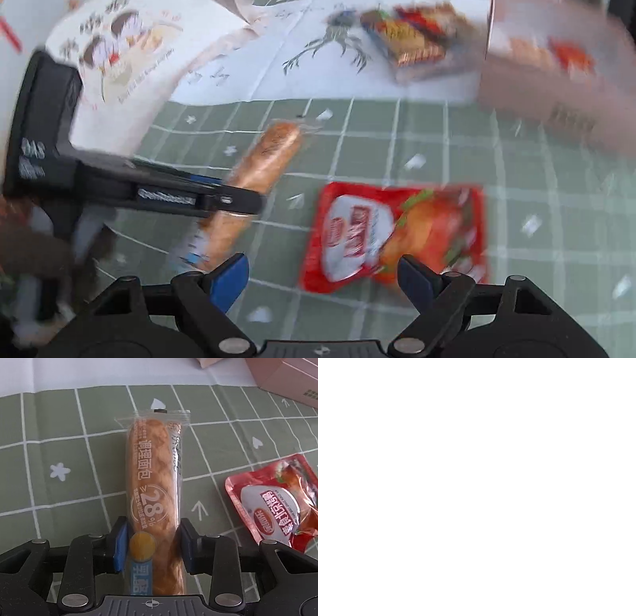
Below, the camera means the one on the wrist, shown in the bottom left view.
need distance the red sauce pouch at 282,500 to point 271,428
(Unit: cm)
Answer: about 10.5 cm
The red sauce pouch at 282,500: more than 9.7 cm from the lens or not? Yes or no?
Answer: yes
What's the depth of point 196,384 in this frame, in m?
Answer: about 0.252 m
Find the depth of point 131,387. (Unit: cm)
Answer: about 22.0 cm
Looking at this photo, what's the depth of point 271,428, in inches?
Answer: about 10.6 in
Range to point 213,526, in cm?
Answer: about 19.4 cm
